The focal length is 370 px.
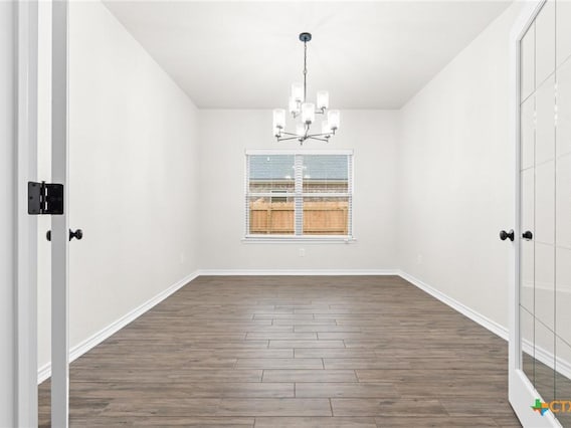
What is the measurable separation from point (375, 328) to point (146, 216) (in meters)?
2.43

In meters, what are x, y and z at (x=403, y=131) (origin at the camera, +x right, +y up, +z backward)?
(1.80, 1.26, -5.62)

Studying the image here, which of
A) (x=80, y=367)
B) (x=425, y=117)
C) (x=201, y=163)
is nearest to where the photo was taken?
(x=80, y=367)

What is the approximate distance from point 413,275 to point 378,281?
1.59ft

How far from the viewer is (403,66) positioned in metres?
4.14

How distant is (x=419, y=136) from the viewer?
4.97m

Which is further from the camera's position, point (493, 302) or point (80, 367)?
point (493, 302)

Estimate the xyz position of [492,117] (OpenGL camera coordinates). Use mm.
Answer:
(1768, 829, -3146)

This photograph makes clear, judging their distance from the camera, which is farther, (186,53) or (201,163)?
(201,163)

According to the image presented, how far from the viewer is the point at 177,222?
4786 millimetres

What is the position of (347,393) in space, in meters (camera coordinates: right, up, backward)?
(0.33, -0.95, -1.97)

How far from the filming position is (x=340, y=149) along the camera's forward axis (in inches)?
230

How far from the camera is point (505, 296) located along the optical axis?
9.58 ft

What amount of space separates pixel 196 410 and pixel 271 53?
326 centimetres

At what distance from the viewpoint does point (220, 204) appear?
586 centimetres

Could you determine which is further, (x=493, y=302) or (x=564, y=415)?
(x=493, y=302)

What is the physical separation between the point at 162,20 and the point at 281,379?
9.75 ft

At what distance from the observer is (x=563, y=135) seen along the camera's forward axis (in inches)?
54.1

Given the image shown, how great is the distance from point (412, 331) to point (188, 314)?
203 centimetres

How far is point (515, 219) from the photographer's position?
177 centimetres

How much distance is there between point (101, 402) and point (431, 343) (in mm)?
2173

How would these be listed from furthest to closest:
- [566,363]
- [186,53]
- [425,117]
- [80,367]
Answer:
[425,117], [186,53], [80,367], [566,363]

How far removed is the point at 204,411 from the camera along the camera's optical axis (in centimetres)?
182
